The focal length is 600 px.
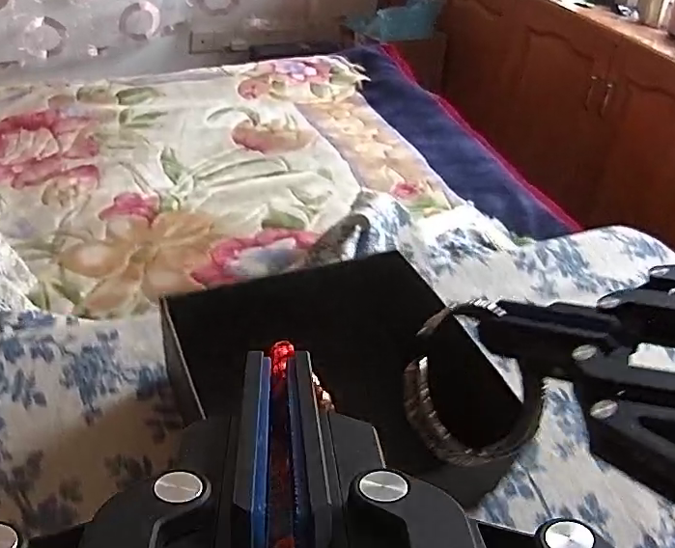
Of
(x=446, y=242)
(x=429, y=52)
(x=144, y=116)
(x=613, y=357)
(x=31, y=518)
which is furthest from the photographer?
(x=429, y=52)

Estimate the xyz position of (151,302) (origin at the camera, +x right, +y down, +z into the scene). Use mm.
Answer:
(-233, 38, 722)

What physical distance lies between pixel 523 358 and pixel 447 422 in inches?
3.54

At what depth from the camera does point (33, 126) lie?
1.05 meters

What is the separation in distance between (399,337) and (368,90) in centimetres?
113.1

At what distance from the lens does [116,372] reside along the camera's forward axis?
296 millimetres

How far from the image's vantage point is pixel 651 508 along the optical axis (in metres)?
0.27

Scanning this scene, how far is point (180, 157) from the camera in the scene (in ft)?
3.41

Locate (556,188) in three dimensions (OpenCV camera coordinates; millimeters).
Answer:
(638, -236, 1627)

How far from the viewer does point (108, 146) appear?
1.03 metres

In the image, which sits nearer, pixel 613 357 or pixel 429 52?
pixel 613 357

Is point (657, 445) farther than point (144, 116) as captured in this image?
No

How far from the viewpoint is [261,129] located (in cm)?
114.8

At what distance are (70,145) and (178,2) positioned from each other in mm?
1100

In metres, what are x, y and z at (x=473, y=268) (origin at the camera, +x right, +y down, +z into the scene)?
(0.094, -0.003, 0.405)

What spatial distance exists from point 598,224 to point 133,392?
1.50 meters

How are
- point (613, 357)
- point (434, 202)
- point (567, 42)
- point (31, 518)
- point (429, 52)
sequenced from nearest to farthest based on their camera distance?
1. point (613, 357)
2. point (31, 518)
3. point (434, 202)
4. point (567, 42)
5. point (429, 52)

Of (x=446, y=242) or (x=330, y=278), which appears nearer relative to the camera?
(x=330, y=278)

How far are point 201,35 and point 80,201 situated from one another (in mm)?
1330

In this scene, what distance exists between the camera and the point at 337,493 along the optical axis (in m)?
0.08

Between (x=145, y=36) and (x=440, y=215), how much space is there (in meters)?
1.46

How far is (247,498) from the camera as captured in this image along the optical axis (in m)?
0.08

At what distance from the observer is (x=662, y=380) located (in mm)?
166
